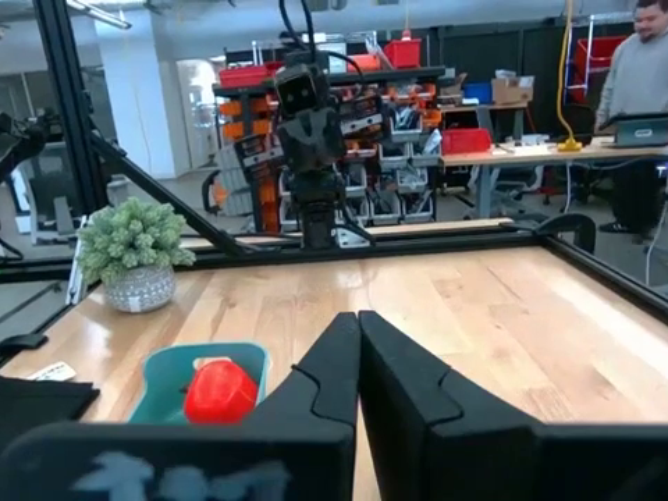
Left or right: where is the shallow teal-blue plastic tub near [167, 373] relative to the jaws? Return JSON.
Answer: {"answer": "left"}
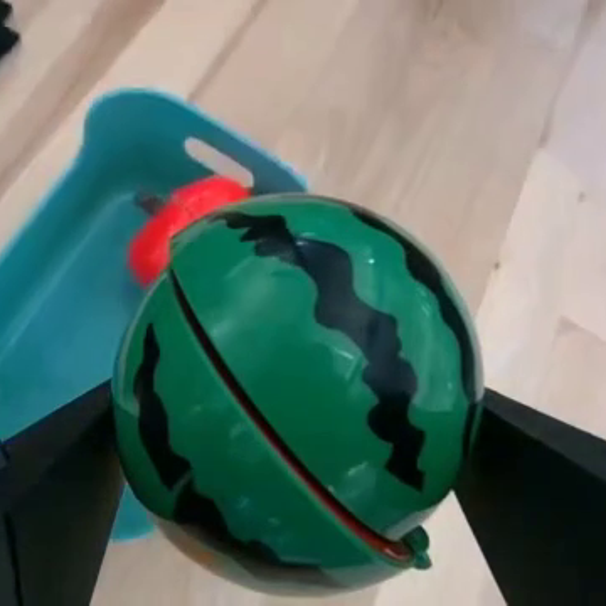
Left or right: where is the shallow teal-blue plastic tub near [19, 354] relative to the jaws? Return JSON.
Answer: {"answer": "left"}
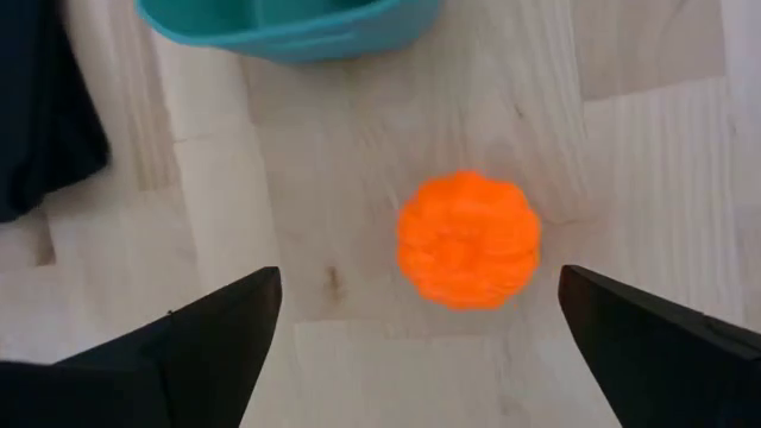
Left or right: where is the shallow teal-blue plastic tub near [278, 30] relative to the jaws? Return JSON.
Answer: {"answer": "left"}
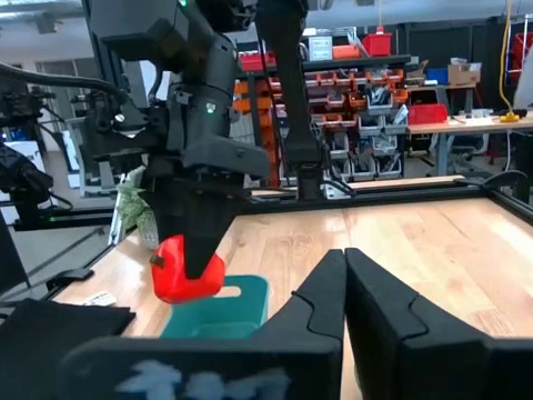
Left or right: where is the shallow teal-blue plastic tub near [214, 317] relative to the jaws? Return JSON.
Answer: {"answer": "left"}
